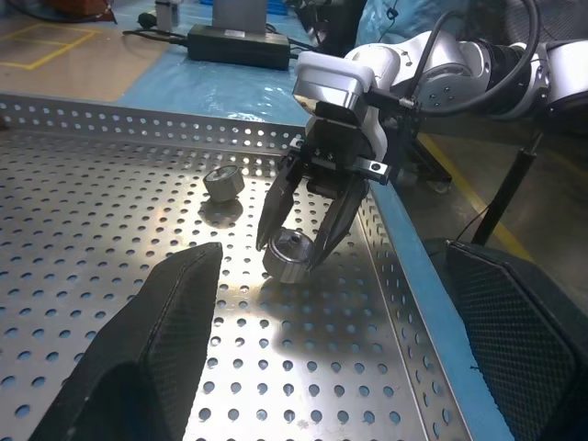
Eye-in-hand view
**Question:** What distance is the spot at pixel (25, 262) from the camera at?
[A] 53 mm [B] 254 mm [C] 116 mm [D] 24 mm
**Answer:** B

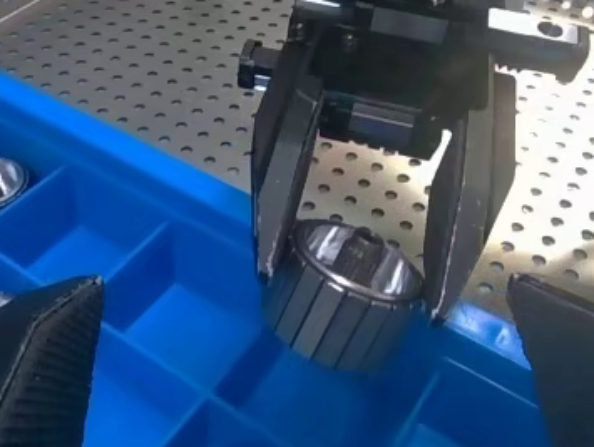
**Question:** What distance is the spot at pixel (114, 278) from the camera at?
[A] 483 mm [B] 234 mm
**Answer:** B

